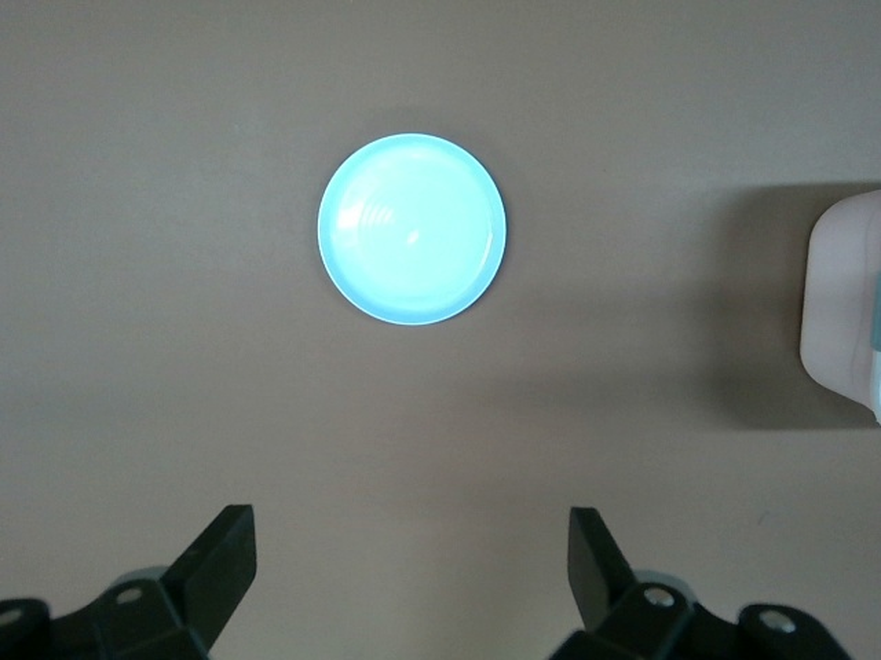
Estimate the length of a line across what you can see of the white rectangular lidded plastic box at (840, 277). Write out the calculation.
True size ≈ 18.3 cm
Opposite edges: (840, 201), (840, 393)
Size in the image = 393 - 201 = 192 px
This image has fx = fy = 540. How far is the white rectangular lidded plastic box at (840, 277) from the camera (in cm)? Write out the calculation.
Depth = focal length * true size / size in the image = 540 * 18.3 / 192 = 51.5 cm
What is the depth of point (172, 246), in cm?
54.3
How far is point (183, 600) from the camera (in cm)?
11.4
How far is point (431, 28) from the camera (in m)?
0.51
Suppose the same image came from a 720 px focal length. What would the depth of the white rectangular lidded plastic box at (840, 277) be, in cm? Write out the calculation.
Depth = focal length * true size / size in the image = 720 * 18.3 / 192 = 68.6 cm
